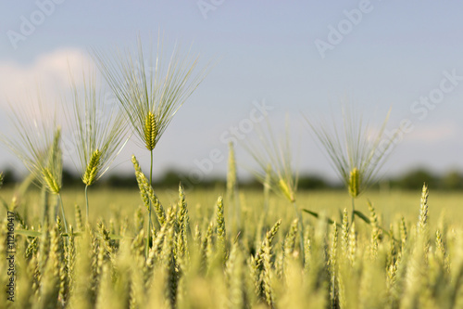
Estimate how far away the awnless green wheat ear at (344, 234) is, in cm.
172.2
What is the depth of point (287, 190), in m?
1.888
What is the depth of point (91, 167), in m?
1.794
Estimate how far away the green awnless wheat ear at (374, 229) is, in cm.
176.4
